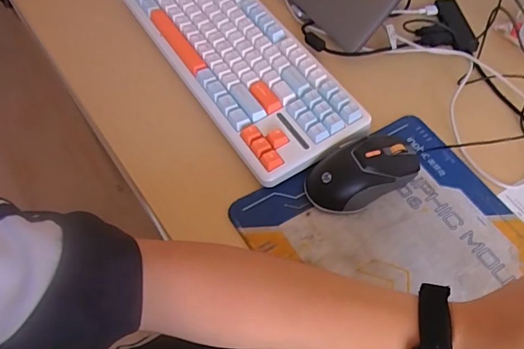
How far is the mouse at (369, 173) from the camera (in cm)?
41.9
